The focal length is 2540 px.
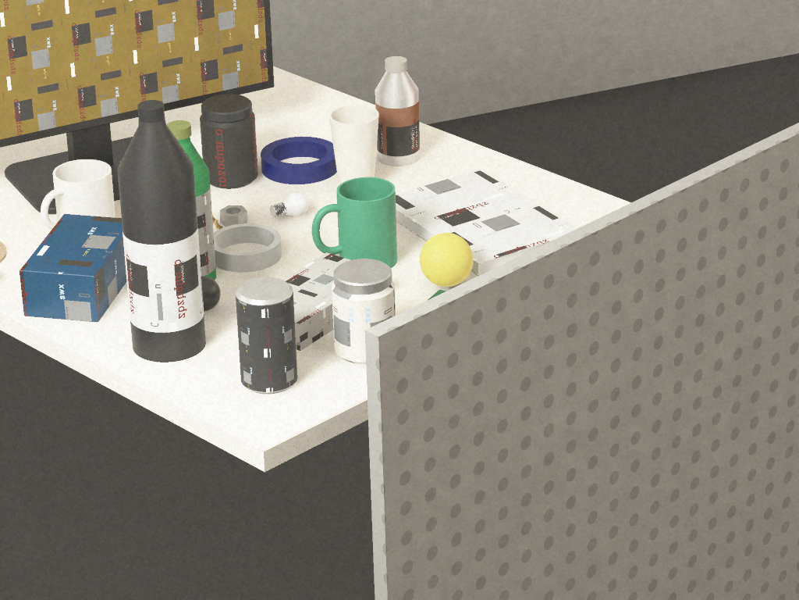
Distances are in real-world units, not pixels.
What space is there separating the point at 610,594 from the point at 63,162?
3.323 ft

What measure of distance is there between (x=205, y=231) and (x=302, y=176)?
0.318 m

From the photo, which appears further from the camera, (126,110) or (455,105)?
(455,105)

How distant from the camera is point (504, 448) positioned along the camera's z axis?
2.792m

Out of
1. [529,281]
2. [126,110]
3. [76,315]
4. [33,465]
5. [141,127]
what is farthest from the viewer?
[33,465]

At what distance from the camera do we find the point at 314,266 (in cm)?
314.1

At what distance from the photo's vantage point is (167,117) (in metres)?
3.660

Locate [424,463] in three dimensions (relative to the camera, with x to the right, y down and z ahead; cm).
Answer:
(2.7, 17.4, 270.2)

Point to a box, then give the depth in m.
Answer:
(75, 269), 3.091 m

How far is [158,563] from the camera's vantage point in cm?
432.9

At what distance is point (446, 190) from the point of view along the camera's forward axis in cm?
337.4

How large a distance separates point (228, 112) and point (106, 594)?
1167 millimetres

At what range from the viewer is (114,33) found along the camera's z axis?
3.401m

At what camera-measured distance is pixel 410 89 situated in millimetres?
3450

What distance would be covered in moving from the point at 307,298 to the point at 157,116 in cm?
31.5

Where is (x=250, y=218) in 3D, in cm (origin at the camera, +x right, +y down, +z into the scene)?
(-19.6, -10.8, 335.4)

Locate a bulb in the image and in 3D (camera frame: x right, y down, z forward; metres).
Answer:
[290,206], at (-0.143, -0.122, 3.335)

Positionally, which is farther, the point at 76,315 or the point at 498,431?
the point at 76,315

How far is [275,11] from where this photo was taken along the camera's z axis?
568.2 cm
